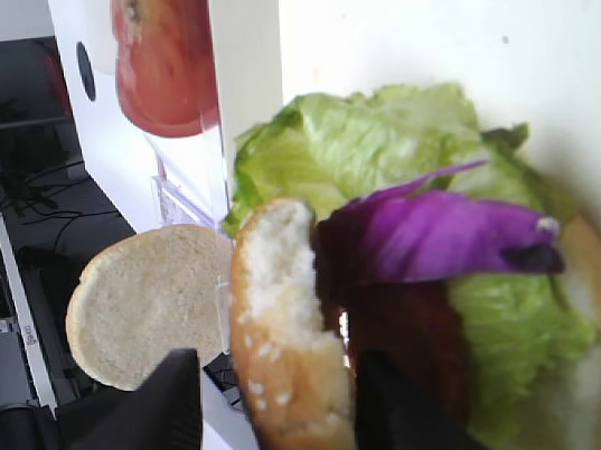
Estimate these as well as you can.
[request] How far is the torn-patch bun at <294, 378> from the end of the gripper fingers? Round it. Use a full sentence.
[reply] The separation between the fingertips and the torn-patch bun at <294, 378> measures 4 cm.
